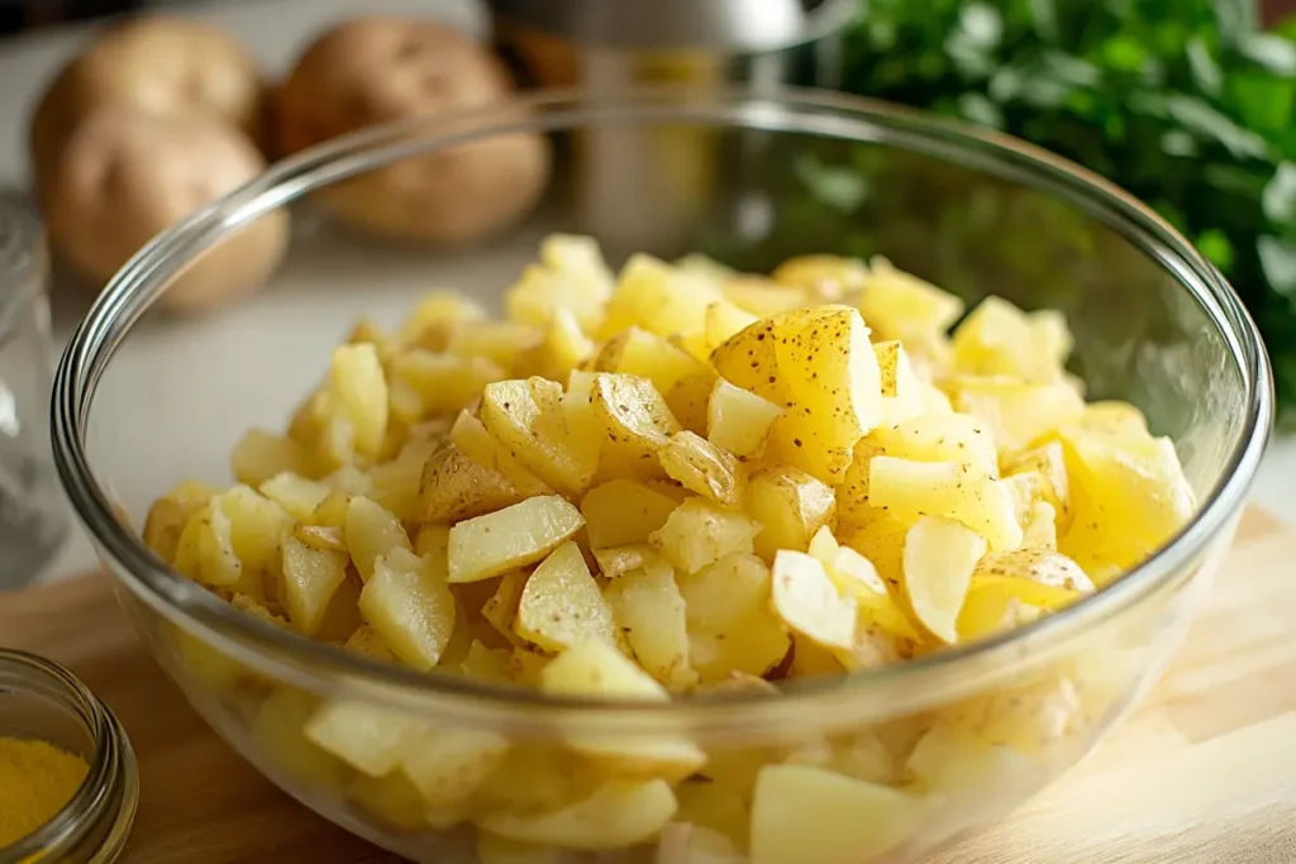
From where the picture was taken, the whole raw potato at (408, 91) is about 28 in away.
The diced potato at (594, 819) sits 16 in from the camera.
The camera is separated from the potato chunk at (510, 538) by 17 in.
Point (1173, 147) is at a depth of 25 in.
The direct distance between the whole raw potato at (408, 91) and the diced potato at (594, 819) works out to 14 in.
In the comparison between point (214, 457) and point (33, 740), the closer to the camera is point (33, 740).
